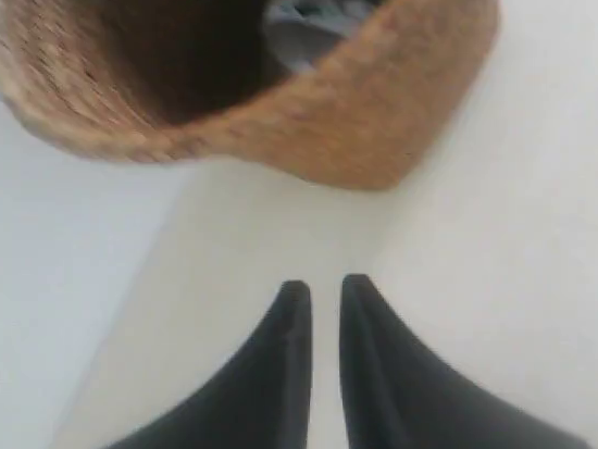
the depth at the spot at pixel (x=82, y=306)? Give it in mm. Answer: 497 mm
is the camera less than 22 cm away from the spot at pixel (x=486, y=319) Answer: no
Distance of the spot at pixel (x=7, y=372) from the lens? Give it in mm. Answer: 526 mm
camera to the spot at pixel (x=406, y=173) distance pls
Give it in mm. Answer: 385 mm
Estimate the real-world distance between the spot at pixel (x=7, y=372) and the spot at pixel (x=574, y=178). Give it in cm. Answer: 51.8 cm
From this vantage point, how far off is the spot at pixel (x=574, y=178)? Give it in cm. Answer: 33.5 cm
